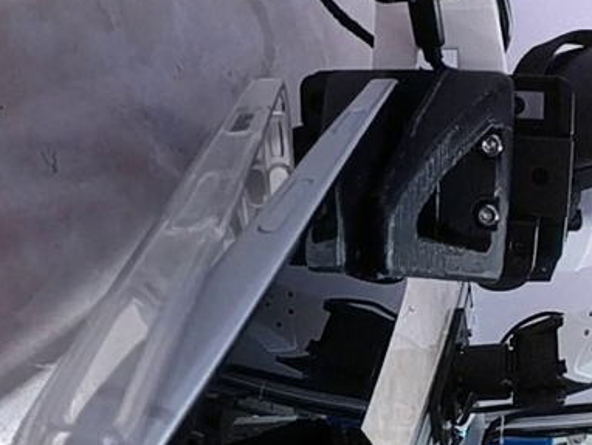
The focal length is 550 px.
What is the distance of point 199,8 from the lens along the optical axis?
0.212 meters

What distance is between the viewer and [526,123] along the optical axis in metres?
0.172

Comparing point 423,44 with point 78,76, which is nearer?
point 78,76

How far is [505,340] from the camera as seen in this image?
553mm

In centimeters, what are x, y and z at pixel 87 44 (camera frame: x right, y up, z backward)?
(-6.3, 5.4, -15.3)

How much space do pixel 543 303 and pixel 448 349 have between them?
0.270 m

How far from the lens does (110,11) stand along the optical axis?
0.163 meters

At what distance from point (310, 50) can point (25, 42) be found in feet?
0.702

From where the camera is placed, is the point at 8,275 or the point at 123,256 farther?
the point at 123,256

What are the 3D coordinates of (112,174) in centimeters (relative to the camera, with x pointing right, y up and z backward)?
(-5.6, 1.4, -16.0)

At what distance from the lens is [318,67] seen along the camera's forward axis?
1.073 ft

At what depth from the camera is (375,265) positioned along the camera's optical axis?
4.57 inches

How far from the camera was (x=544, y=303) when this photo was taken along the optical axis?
2.461 ft

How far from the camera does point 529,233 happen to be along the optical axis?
171 mm

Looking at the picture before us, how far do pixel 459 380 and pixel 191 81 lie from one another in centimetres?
46.0

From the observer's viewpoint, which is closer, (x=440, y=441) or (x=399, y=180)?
(x=399, y=180)

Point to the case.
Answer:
(188, 258)

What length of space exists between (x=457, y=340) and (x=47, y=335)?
545 millimetres
